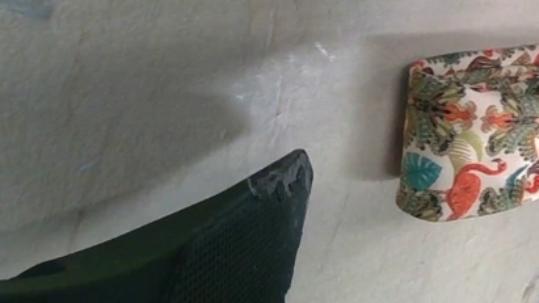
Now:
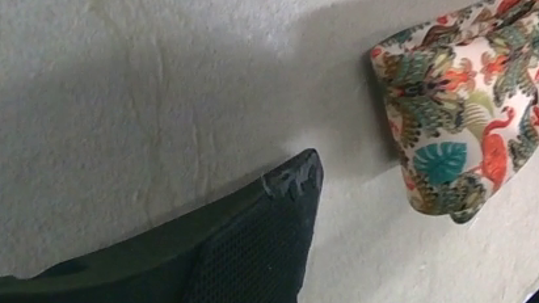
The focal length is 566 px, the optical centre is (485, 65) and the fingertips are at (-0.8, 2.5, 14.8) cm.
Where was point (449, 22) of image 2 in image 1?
[493, 56]
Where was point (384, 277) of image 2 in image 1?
[387, 264]
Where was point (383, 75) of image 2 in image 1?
[410, 83]
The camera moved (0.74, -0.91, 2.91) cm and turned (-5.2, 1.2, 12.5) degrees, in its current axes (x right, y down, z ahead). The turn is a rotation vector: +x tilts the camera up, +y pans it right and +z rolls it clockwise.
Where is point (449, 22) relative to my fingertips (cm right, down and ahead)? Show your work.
Match in image 1: (493, 56)
Lens distortion: small
With the camera's turn undone = (493, 56) rotated by (5.2, -1.2, -12.5) degrees = (473, 5)
Shift in x = 473 - 449 = 24 px
Pixels from centre = 473 - 485 = -12 px
Depth = (focal length × move right - pixels from centre × move ahead) / shift = (566 × 0.74 - (-12) × 2.91) / 24 = (418.84 - (-34.92)) / 24 = 453.76 / 24 = 18.9 cm
Right of the camera = (x - centre x) × depth / focal length = (449 - 485) × 18.9 / 566 = -1.2 cm
Down from the camera = (y - centre y) × depth / focal length = (22 - 65) × 18.9 / 566 = -1.4 cm
Offset = (right, down, depth) - fingertips = (-1.2, -1.4, 18.9) - (-0.8, 2.5, 14.8) = (-0.4, -3.9, 4.1) cm
If I closed now, would that point be between the fingertips? no
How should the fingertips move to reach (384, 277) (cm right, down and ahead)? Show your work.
Match in image 1: (387, 264)
Lens distortion: small
With the camera's turn undone = (387, 264) rotated by (5.2, -1.2, -12.5) degrees = (417, 226)
Shift in y = 226 - 277 = -51 px
Pixels from centre = 226 - 65 = 161 px
Depth = (focal length × move down - pixels from centre × move ahead) / shift = (566 × (-0.91) - 161 × 2.91) / (-51) = (-515.06 - 468.51) / (-51) = -983.57 / (-51) = 19.3 cm
Right of the camera = (x - centre x) × depth / focal length = (384 - 485) × 19.3 / 566 = -3.4 cm
Down from the camera = (y - centre y) × depth / focal length = (277 - 65) × 19.3 / 566 = 7.2 cm
Offset = (right, down, depth) - fingertips = (-3.4, 7.2, 19.3) - (-0.8, 2.5, 14.8) = (-2.6, 4.7, 4.5) cm
If I closed now, would that point be between the fingertips? no
